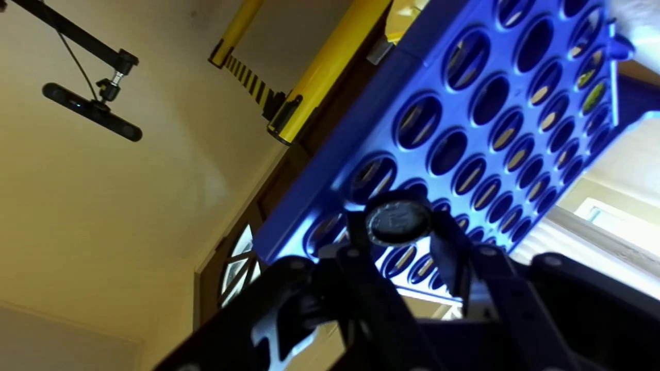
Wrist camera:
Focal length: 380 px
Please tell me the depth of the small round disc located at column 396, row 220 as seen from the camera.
About 6.5 inches.
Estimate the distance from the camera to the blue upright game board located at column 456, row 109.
The camera is 6.8 inches from the blue upright game board located at column 456, row 109.
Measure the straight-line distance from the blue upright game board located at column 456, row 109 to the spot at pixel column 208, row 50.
I'd say 69.0 inches.
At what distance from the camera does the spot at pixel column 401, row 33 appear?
Roughly 13.8 inches.
